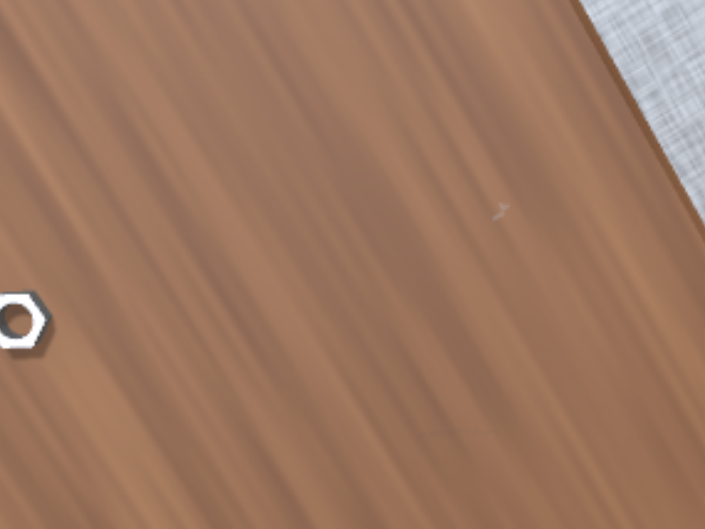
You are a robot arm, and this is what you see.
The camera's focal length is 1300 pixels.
the nut at [6, 332] → point [347, 174] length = 0.068 metres
camera depth of the nut at [6, 332] = 0.237 metres
point [263, 297] distance from lens = 0.238 metres
point [347, 174] camera distance = 0.235 metres
camera depth of point [189, 218] = 0.237 metres
